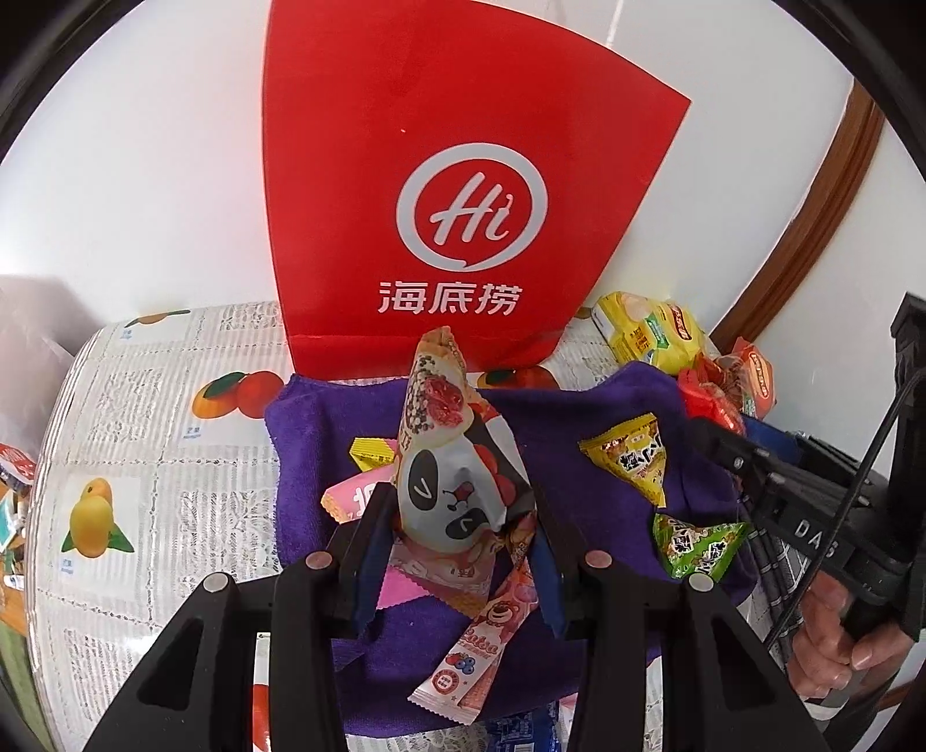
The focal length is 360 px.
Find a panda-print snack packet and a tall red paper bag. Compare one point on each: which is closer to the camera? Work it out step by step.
Panda-print snack packet: pixel (461, 479), depth ~ 9.5 cm
Tall red paper bag: pixel (461, 160), depth ~ 14.5 cm
Comparison: 9.5 < 14.5
Closer: panda-print snack packet
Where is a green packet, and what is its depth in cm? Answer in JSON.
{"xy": [689, 549], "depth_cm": 19.7}
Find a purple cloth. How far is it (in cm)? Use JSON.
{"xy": [313, 424], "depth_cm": 20.9}
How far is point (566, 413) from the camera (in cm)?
27.4
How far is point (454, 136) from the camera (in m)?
0.13
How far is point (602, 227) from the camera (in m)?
0.20
